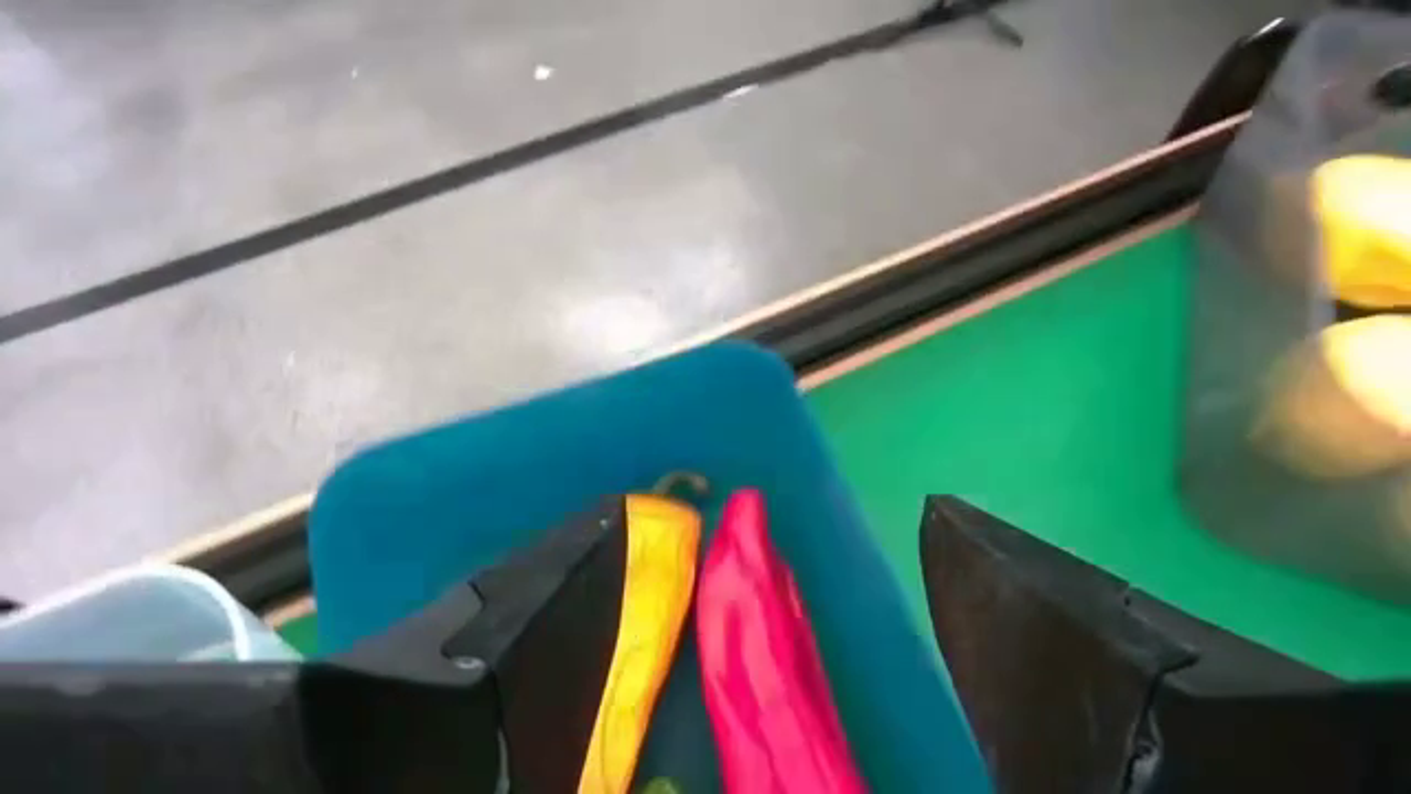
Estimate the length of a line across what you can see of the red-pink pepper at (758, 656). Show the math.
Real size: about 3.1 cm
Edge pixels: (702, 676), (814, 637)
Apparent size = sqrt((814 - 702)^2 + (676 - 637)^2) = 119 px
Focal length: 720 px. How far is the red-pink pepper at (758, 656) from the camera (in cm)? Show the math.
Depth = focal length * real size / apparent size = 720 * 3.1 / 119 = 18.8 cm
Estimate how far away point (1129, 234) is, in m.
0.319
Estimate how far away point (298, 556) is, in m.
0.236
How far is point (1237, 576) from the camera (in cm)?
24.0
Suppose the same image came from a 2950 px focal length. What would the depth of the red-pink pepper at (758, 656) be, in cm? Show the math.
Depth = focal length * real size / apparent size = 2950 * 3.1 / 119 = 76.8 cm
